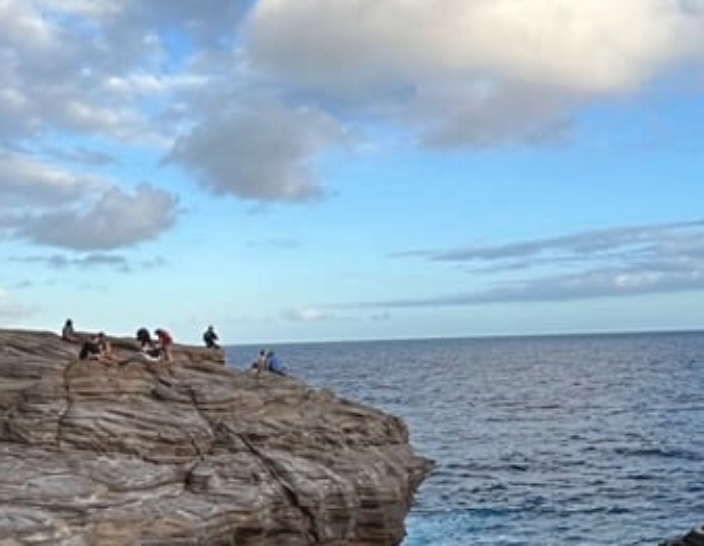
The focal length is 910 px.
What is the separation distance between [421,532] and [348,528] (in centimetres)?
3179

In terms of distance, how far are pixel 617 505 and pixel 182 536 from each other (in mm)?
44168

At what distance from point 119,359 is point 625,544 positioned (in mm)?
33869

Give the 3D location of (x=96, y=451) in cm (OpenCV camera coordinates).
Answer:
(-480, 340, 1692)

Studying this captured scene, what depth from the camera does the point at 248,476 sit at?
1807 centimetres

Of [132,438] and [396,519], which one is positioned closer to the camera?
[132,438]

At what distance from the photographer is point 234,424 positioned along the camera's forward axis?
19390mm

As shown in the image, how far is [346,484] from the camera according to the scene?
20051 millimetres

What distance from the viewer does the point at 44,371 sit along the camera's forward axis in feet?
61.5

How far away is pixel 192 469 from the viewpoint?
17381 millimetres

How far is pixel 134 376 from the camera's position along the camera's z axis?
1913cm

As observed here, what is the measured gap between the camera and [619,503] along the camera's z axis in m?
54.6

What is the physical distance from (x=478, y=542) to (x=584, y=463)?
869 inches

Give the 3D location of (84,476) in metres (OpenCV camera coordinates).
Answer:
(-4.69, 3.60, 15.71)

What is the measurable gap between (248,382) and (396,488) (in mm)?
4360

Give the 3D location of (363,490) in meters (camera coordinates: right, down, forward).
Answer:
(0.26, 5.04, 20.50)

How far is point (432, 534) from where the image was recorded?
4973cm

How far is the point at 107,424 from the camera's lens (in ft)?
57.4

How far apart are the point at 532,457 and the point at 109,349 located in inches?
2152
